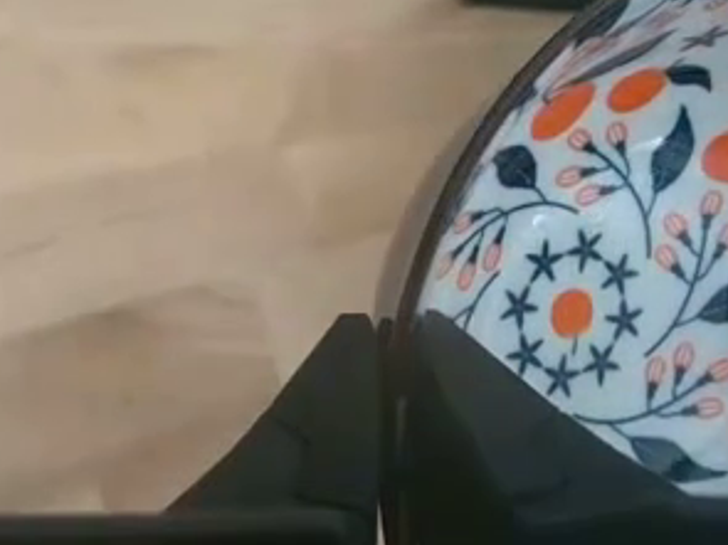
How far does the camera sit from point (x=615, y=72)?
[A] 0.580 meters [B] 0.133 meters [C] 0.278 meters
B
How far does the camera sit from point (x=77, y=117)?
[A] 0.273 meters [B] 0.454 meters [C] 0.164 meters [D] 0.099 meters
A
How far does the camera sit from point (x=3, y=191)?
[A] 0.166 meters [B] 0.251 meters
B
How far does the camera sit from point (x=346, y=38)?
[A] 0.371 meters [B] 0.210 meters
A
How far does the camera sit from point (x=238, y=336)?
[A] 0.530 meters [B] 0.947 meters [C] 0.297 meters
C
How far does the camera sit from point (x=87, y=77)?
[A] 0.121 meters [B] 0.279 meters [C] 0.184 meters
B
